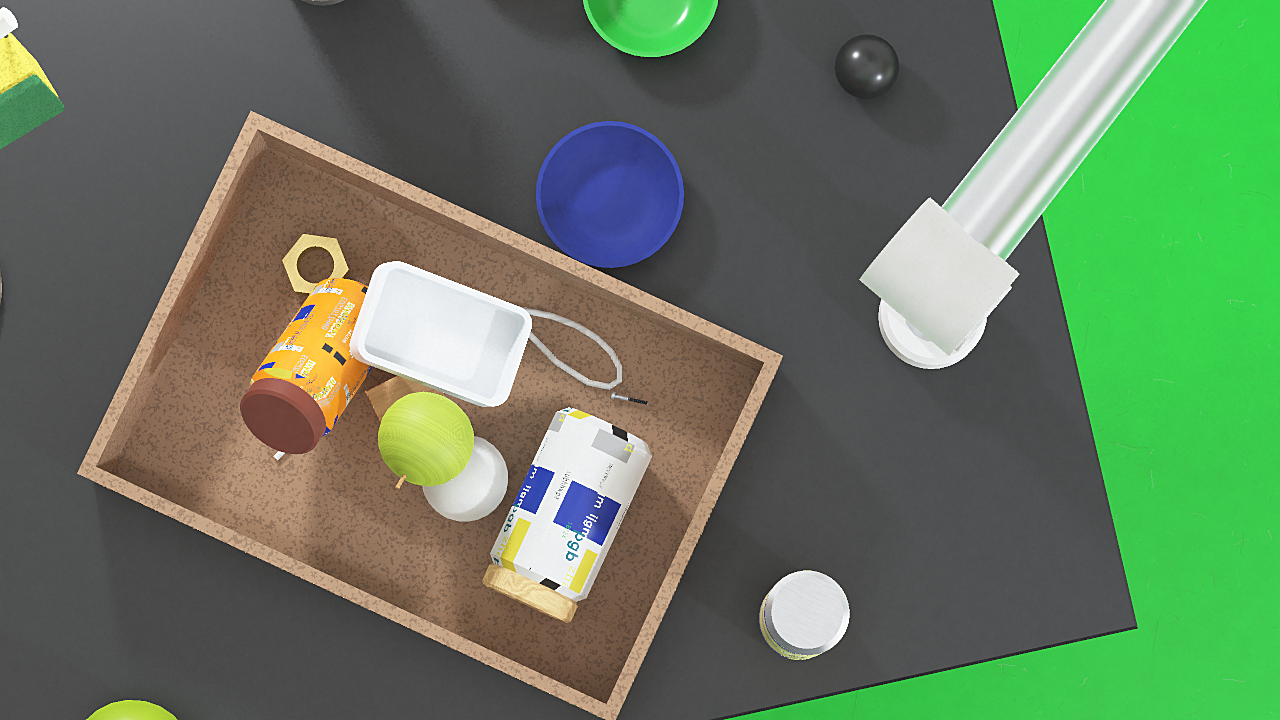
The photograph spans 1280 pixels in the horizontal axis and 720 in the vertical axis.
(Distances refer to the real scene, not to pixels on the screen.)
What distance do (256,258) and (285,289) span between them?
28 mm

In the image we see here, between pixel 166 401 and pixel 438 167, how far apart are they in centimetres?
23.8

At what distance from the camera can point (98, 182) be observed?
2586 mm

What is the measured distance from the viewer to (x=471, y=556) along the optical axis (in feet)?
8.39

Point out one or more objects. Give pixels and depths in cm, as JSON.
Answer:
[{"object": "tray", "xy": [440, 334], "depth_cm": 251.3}]

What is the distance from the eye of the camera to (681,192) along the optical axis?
2.56 metres

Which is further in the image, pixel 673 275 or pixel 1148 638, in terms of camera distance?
pixel 1148 638

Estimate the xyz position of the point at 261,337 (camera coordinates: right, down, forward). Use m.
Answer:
(-0.251, -0.015, 2.573)

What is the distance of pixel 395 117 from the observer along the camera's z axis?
2591mm

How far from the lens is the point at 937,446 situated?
256.9 centimetres

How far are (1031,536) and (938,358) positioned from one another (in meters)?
0.14

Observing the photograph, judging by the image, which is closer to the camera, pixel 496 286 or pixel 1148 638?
pixel 496 286

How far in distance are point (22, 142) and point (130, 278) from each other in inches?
4.61

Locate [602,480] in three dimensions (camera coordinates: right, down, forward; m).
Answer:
(-0.024, 0.078, 2.497)

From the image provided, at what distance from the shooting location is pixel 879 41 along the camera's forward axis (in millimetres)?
2561

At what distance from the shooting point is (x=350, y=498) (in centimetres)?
256.2

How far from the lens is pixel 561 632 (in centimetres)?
255.4
